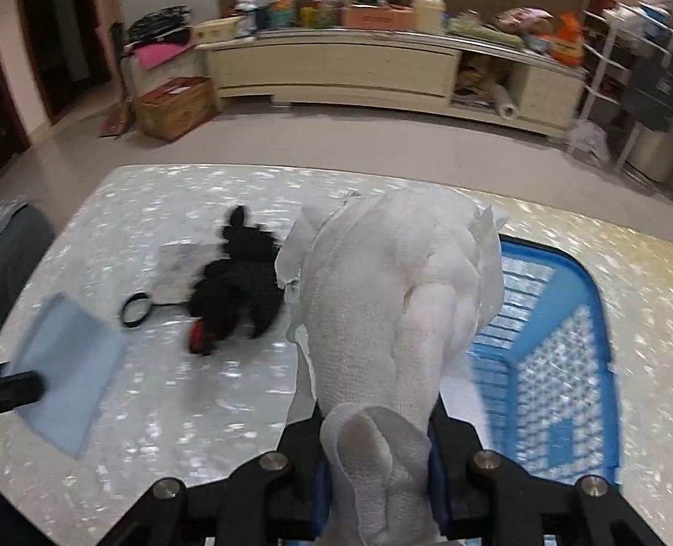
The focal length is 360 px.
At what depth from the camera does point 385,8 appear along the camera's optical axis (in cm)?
114.5

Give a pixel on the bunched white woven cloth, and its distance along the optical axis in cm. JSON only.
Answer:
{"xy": [406, 301], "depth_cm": 10.4}

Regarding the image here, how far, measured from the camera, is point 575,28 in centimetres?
99.0

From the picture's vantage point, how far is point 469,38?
119.7cm

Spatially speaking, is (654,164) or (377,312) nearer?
(377,312)

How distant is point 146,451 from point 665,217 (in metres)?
1.959

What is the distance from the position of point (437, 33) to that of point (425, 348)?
156.9 centimetres

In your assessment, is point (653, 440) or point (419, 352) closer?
point (419, 352)

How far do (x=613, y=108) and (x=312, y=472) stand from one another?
80.11 inches

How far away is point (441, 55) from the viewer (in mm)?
1257

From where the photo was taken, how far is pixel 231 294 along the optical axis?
31.8cm

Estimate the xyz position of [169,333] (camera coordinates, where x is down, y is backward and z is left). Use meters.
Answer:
(0.060, -0.349, 0.179)

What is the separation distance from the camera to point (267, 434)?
0.922ft

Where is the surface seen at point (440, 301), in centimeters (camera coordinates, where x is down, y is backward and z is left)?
(0.8, -10.4, -3.1)

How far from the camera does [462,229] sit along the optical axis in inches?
4.82

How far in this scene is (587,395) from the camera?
17.3cm

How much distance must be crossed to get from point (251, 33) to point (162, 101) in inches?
19.56

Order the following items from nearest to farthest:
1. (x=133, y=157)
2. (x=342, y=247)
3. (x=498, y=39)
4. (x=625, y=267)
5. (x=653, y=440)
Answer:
(x=342, y=247) < (x=653, y=440) < (x=625, y=267) < (x=498, y=39) < (x=133, y=157)
